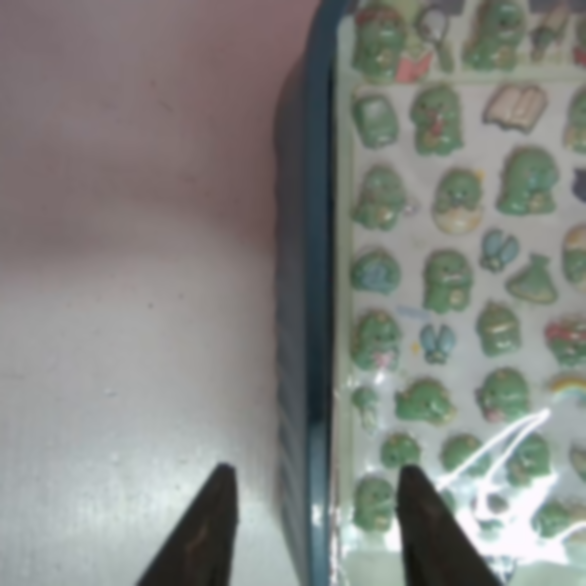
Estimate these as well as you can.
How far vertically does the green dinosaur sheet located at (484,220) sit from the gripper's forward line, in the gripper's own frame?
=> up by 1.6in
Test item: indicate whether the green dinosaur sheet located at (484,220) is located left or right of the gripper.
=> right
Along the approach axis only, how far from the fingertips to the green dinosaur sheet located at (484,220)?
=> approximately 2.4in
